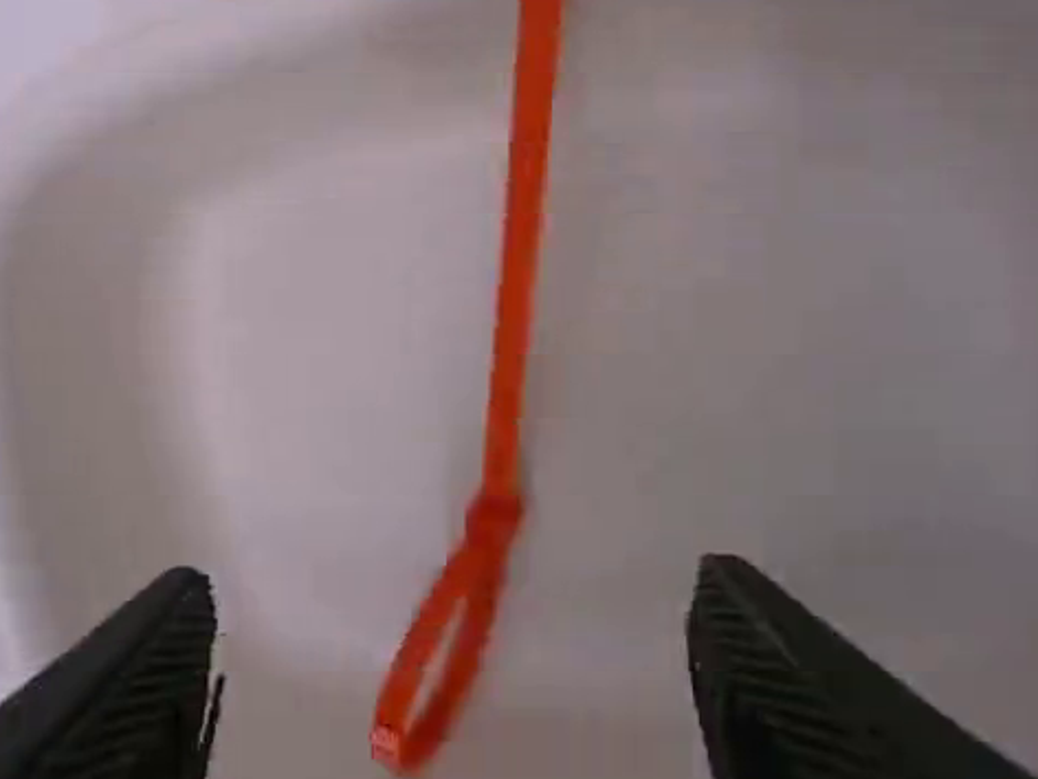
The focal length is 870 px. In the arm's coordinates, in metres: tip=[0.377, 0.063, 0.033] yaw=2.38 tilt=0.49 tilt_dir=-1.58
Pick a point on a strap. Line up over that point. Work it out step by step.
Strap: at (469, 586)
Where the gripper would land: (582, 448)
Gap right in the image ≈ -0.021 m
Gap up in the image ≈ -0.028 m
Image right, in the arm's axes = (cos(yaw), sin(yaw)) = (cos(2.38), sin(2.38)) = (-0.724, 0.690)
Image up, in the arm's axes = (-sin(yaw), cos(yaw)) = (-0.690, -0.724)
Move = gap right * image right + gap up * image up = -0.021 * (-0.724, 0.690) + (-0.028) * (-0.690, -0.724) = (0.035, 0.006) m
Goal = tip + move = (0.377, 0.063) + (0.035, 0.006) = (0.412, 0.069) m
Length of the move = sqrt(0.035^2 + 0.006^2) = 0.036 m
Already lined up (within 0.02 m)? 0.036 >= 0.02, so no
